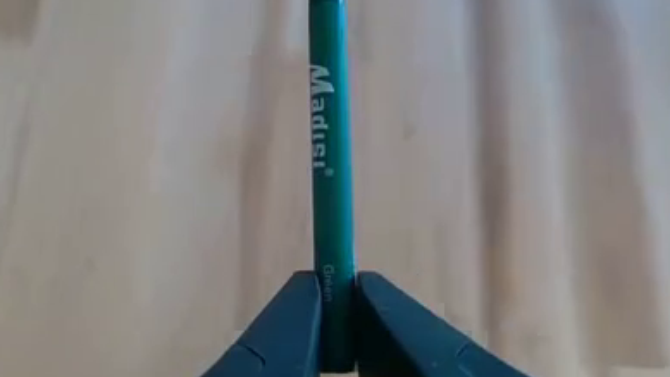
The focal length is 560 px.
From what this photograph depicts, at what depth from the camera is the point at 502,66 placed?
25.7 cm

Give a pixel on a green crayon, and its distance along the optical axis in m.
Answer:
[326,114], 0.101 m

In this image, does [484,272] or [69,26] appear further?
[484,272]

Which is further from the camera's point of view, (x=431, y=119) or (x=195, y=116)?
(x=431, y=119)

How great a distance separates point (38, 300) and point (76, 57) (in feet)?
0.28

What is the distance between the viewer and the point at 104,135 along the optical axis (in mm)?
190

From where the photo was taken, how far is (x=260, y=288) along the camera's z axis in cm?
19.1

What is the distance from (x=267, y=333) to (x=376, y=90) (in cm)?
16.8

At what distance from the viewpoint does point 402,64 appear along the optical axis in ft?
0.79

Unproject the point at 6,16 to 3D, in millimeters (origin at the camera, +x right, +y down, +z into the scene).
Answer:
(-118, -62, 191)

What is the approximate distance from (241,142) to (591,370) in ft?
0.53

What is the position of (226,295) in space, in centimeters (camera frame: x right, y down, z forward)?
(-3.7, 3.6, 18.7)

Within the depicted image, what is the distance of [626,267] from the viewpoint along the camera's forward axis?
0.24m

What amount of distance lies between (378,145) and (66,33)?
0.12m

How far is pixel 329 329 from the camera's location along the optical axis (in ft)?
0.31

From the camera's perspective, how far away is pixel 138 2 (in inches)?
8.24

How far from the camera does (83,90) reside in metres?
0.19

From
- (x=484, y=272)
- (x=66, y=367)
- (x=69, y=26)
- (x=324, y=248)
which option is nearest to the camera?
(x=324, y=248)
